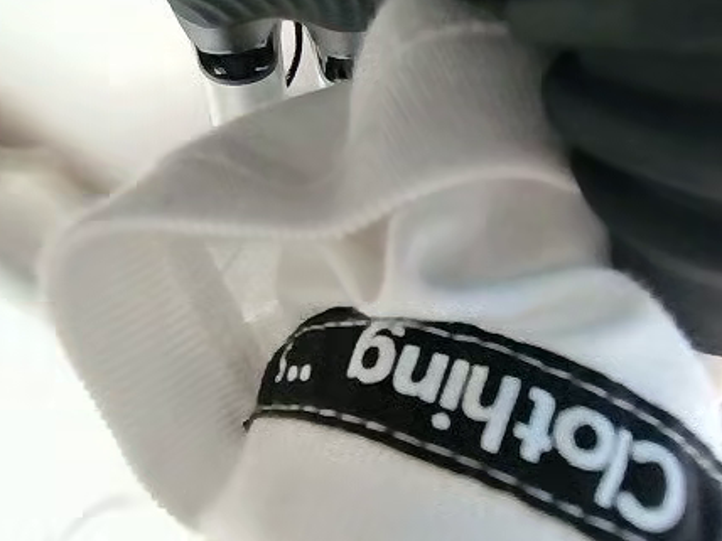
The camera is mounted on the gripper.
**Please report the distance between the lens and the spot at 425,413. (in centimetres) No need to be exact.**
7 cm

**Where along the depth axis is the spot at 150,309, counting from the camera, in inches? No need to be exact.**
4 in

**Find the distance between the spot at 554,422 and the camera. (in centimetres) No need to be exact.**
6 cm

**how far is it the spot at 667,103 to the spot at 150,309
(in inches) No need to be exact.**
3 in

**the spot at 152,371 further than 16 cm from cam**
no

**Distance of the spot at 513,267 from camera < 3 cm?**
no

